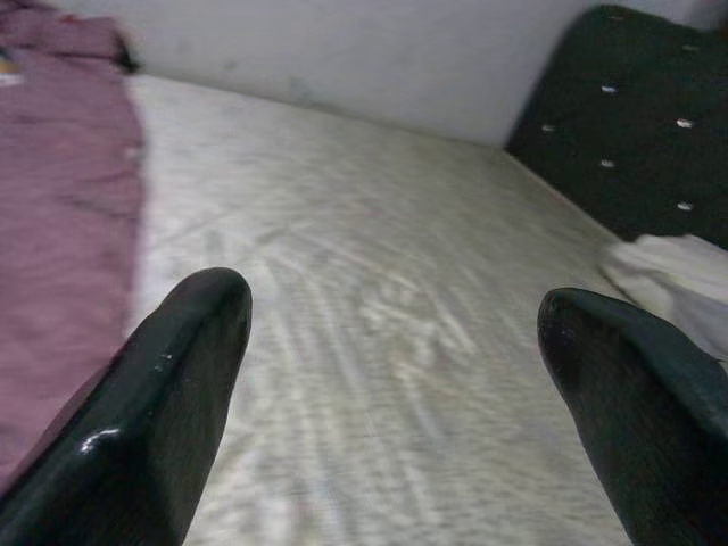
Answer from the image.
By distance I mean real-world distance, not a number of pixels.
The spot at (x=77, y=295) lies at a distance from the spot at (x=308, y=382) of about 27.1 cm.
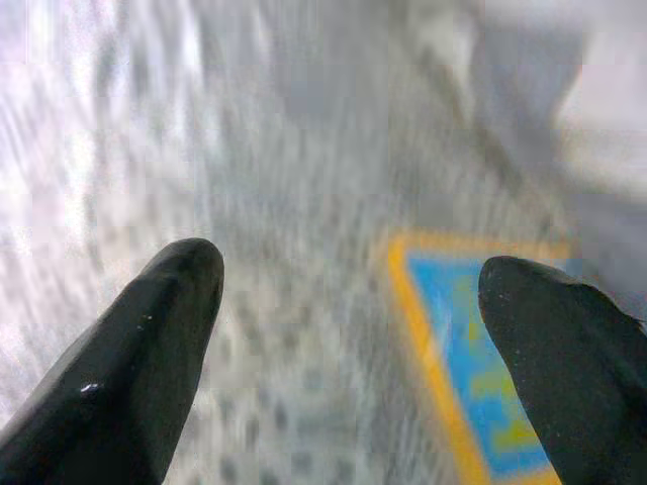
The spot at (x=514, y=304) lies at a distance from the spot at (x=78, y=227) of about 19.7 cm.
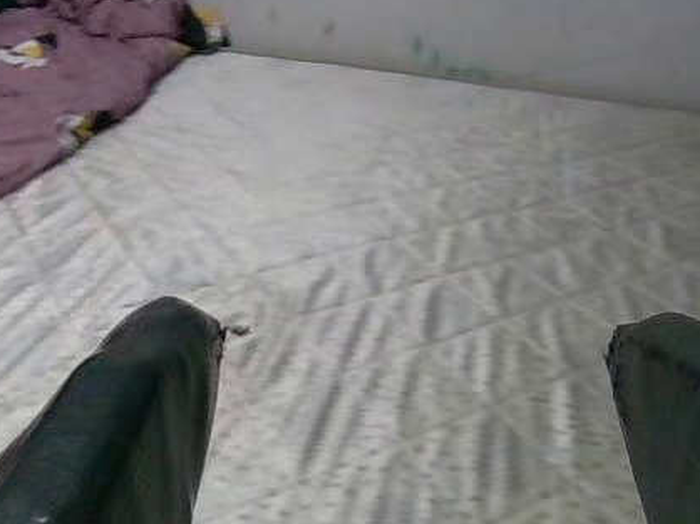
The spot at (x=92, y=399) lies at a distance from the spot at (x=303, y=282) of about 68.2 cm.
